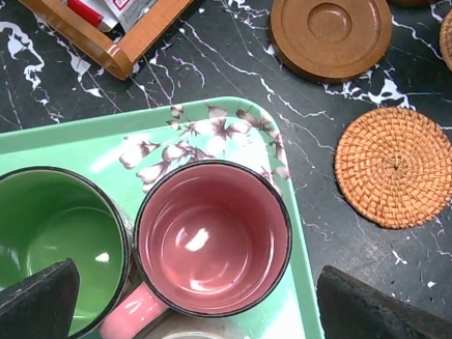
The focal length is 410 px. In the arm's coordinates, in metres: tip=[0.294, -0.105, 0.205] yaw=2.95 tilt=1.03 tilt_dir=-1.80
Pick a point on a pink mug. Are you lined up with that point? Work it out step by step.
Pink mug: at (213, 231)
Going straight down, the gripper lands at: (188, 281)
Gap right in the picture: about 0.020 m
Gap up in the picture: about 0.040 m
Picture right, in the arm's axes = (cos(yaw), sin(yaw)) = (cos(2.95), sin(2.95)) = (-0.982, 0.190)
Picture up, in the arm's axes = (-sin(yaw), cos(yaw)) = (-0.190, -0.982)
Move = gap right * picture right + gap up * picture up = 0.020 * (-0.982, 0.190) + 0.040 * (-0.190, -0.982) = (-0.027, -0.035) m
New position = tip + move = (0.294, -0.105) + (-0.027, -0.035) = (0.267, -0.140) m
Length of the move = sqrt((-0.027)^2 + (-0.035)^2) = 0.044 m
Lined up (within 0.02 m)? 0.044 >= 0.02, so no
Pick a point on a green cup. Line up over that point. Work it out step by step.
Green cup: at (35, 218)
Going straight down, the gripper lands at: (188, 281)
Gap right in the picture: about -0.114 m
Gap up in the picture: about 0.046 m
Picture right, in the arm's axes = (cos(yaw), sin(yaw)) = (cos(2.95), sin(2.95)) = (-0.982, 0.190)
Picture up, in the arm's axes = (-sin(yaw), cos(yaw)) = (-0.190, -0.982)
Move = gap right * picture right + gap up * picture up = -0.114 * (-0.982, 0.190) + 0.046 * (-0.190, -0.982) = (0.103, -0.067) m
New position = tip + move = (0.294, -0.105) + (0.103, -0.067) = (0.397, -0.172) m
Length of the move = sqrt(0.103^2 + (-0.067)^2) = 0.123 m
Lined up before moving (within 0.02 m)? 0.123 >= 0.02, so no
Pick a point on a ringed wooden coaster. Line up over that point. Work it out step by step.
Ringed wooden coaster: at (330, 18)
Going straight down, the gripper lands at: (188, 281)
Gap right in the picture: about 0.127 m
Gap up in the picture: about 0.236 m
Picture right, in the arm's axes = (cos(yaw), sin(yaw)) = (cos(2.95), sin(2.95)) = (-0.982, 0.190)
Picture up, in the arm's axes = (-sin(yaw), cos(yaw)) = (-0.190, -0.982)
Move = gap right * picture right + gap up * picture up = 0.127 * (-0.982, 0.190) + 0.236 * (-0.190, -0.982) = (-0.170, -0.208) m
New position = tip + move = (0.294, -0.105) + (-0.170, -0.208) = (0.124, -0.313) m
Length of the move = sqrt((-0.170)^2 + (-0.208)^2) = 0.269 m
Lined up before moving (within 0.02 m)? 0.269 >= 0.02, so no
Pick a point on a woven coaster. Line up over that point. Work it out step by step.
Woven coaster: at (395, 164)
Going straight down, the gripper lands at: (188, 281)
Gap right in the picture: about 0.178 m
Gap up in the picture: about 0.100 m
Picture right, in the arm's axes = (cos(yaw), sin(yaw)) = (cos(2.95), sin(2.95)) = (-0.982, 0.190)
Picture up, in the arm's axes = (-sin(yaw), cos(yaw)) = (-0.190, -0.982)
Move = gap right * picture right + gap up * picture up = 0.178 * (-0.982, 0.190) + 0.100 * (-0.190, -0.982) = (-0.194, -0.064) m
New position = tip + move = (0.294, -0.105) + (-0.194, -0.064) = (0.100, -0.169) m
Length of the move = sqrt((-0.194)^2 + (-0.064)^2) = 0.204 m
Lined up before moving (within 0.02 m)? 0.204 >= 0.02, so no
